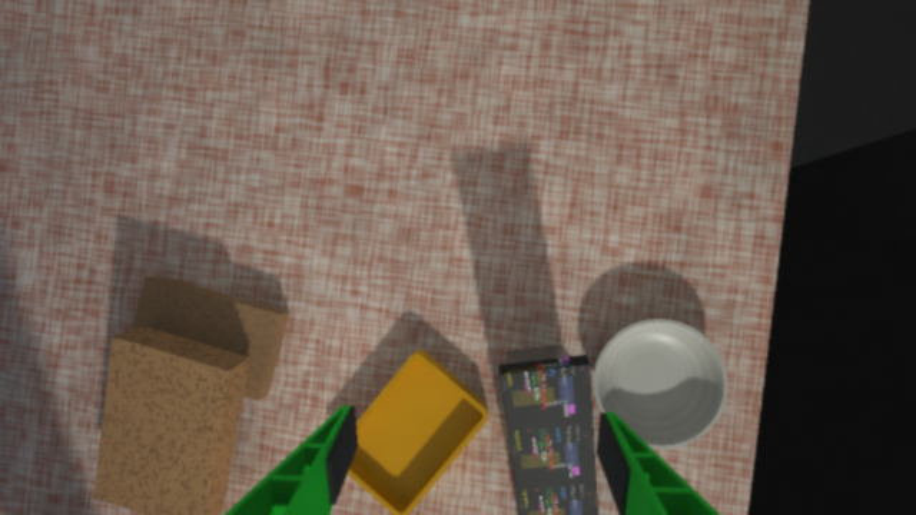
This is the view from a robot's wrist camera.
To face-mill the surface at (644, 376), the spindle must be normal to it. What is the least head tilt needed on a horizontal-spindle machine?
~90 deg.
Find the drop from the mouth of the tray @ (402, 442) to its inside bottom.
~1.3 cm.
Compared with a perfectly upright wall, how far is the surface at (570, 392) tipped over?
~68 deg.
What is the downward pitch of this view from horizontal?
~85 deg.
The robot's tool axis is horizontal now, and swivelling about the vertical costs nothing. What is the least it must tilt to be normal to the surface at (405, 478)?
~90 deg.
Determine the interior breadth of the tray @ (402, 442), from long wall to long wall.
~7.3 cm.
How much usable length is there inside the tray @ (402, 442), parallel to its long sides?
~10.8 cm.
